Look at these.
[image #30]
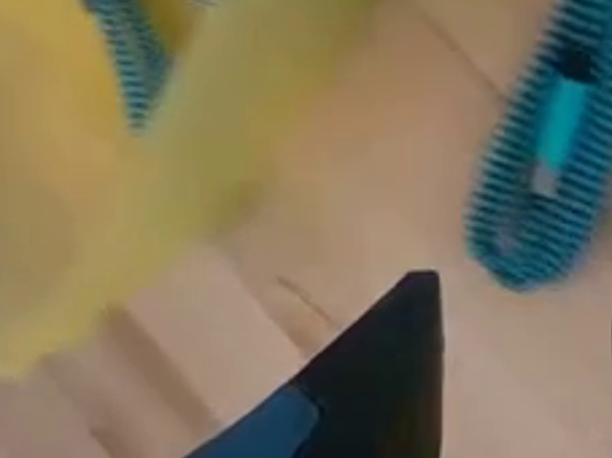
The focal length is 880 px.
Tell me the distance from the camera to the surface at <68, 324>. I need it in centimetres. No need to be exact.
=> 28 cm
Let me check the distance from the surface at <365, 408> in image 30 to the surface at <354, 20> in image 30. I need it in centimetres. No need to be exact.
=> 13 cm
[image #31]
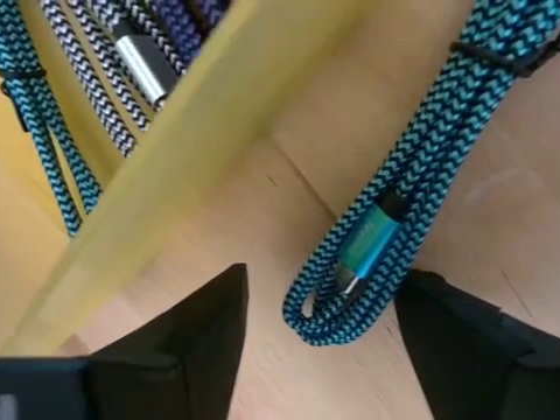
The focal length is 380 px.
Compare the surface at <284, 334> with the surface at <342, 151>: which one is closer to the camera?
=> The surface at <342, 151>
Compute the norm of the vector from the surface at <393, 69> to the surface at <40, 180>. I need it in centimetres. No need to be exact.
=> 12 cm
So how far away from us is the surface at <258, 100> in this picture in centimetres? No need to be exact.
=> 8 cm
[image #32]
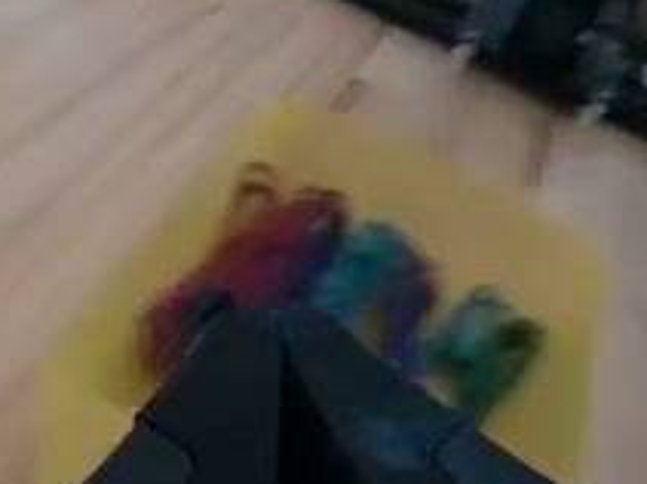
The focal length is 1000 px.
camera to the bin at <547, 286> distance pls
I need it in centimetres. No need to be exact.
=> 60 cm
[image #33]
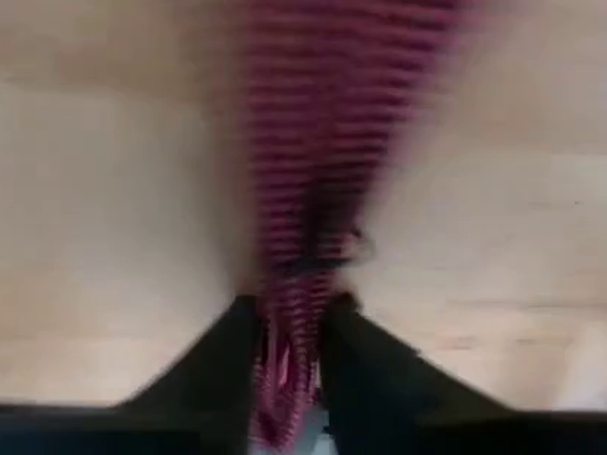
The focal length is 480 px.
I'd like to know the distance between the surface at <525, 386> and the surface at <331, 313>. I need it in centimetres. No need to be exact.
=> 8 cm
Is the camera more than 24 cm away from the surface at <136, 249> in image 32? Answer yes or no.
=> Yes
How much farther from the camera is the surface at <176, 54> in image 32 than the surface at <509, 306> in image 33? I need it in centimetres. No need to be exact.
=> 54 cm
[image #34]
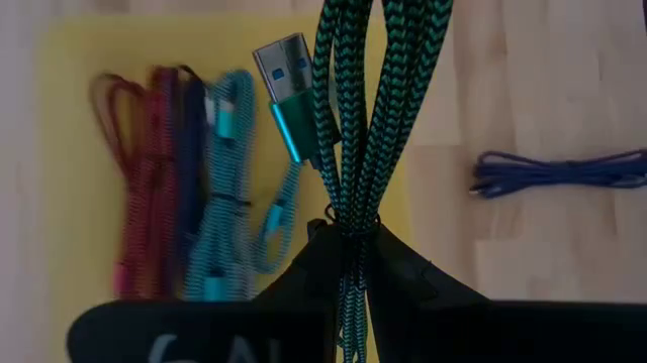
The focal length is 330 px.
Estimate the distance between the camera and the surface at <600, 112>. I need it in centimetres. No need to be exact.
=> 31 cm
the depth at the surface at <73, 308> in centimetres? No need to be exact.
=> 22 cm
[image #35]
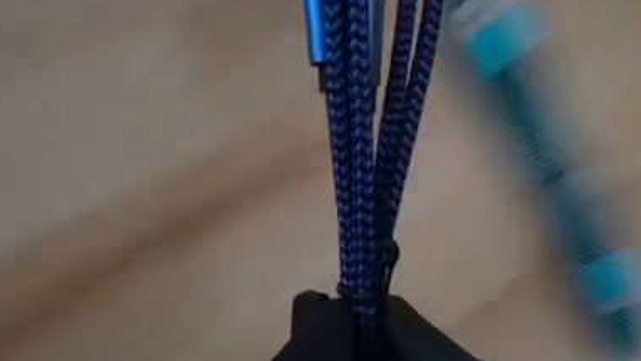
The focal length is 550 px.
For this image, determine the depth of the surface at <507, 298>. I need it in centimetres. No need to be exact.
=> 23 cm
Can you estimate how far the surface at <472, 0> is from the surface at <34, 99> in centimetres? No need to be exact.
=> 18 cm
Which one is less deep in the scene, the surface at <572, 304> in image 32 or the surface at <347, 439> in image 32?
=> The surface at <347, 439> in image 32
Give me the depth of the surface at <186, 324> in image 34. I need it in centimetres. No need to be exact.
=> 3 cm
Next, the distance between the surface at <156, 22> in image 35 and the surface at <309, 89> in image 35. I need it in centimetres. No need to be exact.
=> 6 cm
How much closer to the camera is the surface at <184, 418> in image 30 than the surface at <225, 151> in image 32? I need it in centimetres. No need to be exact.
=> 32 cm
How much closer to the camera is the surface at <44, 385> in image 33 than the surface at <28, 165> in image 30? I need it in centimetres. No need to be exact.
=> 15 cm
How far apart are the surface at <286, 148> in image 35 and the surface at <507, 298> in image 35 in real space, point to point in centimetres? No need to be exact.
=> 12 cm
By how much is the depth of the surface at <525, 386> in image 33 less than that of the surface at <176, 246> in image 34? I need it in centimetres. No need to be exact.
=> 6 cm
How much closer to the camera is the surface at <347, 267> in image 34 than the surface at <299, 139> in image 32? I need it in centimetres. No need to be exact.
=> 50 cm
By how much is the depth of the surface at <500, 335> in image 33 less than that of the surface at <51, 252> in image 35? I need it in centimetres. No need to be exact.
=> 3 cm
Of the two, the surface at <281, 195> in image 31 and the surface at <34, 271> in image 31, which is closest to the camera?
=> The surface at <281, 195> in image 31
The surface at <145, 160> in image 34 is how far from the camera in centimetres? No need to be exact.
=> 21 cm
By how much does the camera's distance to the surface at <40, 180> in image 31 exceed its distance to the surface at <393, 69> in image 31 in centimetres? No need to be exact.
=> 5 cm
